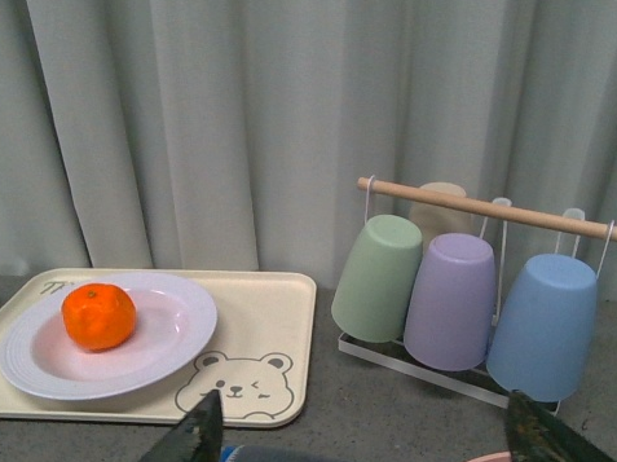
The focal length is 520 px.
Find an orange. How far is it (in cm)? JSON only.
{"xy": [97, 312], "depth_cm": 54.4}
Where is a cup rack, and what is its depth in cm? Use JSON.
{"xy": [474, 383], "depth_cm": 50.6}
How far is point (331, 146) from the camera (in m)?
0.59
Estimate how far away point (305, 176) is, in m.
0.62
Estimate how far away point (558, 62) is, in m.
0.57
